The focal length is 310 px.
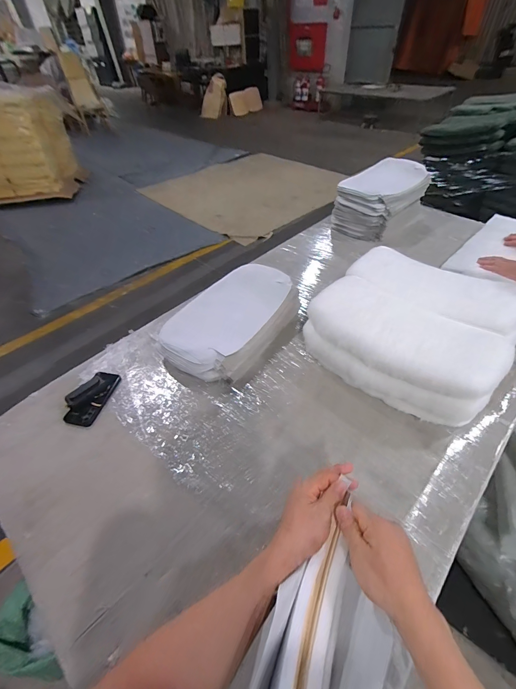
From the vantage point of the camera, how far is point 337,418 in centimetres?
78.0

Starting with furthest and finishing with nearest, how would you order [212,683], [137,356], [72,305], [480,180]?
[72,305] > [480,180] > [137,356] > [212,683]

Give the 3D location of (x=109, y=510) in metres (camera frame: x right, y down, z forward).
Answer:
(-0.309, 0.344, 0.644)

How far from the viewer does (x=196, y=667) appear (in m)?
0.332

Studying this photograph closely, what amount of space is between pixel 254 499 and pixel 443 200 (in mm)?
2544

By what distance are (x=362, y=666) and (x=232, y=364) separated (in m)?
0.622

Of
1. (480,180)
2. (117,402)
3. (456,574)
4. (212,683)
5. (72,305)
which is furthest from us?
(72,305)

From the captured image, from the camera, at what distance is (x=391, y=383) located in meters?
0.741

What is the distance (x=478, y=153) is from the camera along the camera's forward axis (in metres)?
1.894

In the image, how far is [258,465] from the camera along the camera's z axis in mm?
709

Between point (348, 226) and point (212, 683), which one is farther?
point (348, 226)

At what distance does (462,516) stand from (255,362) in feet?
1.923

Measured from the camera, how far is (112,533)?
0.618 m

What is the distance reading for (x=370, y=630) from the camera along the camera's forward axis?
377mm

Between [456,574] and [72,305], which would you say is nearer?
[456,574]

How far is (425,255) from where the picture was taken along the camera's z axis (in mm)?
1210

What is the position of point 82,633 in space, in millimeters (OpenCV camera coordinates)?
(-294, 482, 517)

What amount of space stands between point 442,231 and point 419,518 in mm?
1287

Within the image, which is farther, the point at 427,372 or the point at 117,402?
the point at 117,402

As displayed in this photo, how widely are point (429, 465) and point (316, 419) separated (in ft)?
0.858

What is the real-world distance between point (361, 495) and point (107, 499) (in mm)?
541

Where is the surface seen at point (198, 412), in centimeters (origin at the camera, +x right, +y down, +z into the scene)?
(-15.5, 17.9, 81.3)

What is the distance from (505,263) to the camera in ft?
3.500
